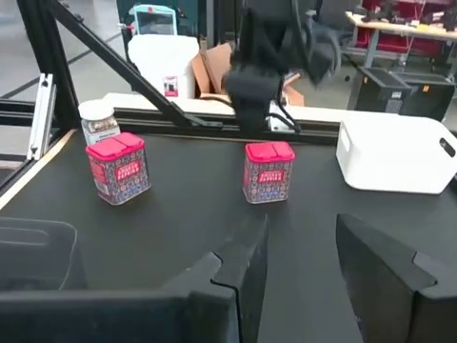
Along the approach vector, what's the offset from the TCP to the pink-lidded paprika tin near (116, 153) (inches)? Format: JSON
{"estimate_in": 11}

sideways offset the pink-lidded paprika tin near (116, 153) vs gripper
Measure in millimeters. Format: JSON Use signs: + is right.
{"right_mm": -212}

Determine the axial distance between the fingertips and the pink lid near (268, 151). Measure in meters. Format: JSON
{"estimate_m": 0.33}

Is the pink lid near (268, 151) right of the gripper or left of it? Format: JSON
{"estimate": "left"}

